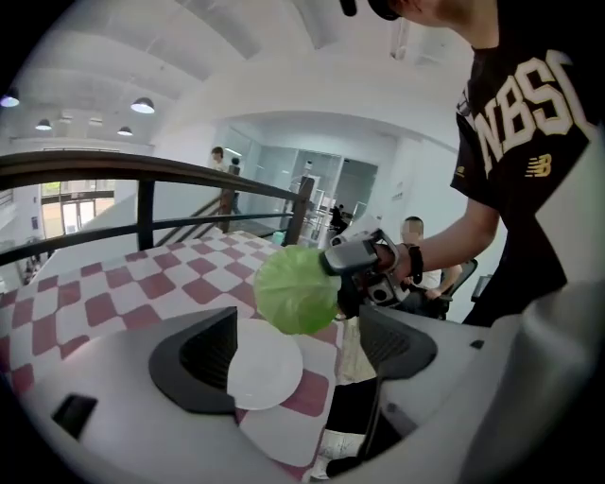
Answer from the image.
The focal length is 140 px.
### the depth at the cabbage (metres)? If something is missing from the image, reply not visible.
0.10 m.

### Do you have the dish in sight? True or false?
True.

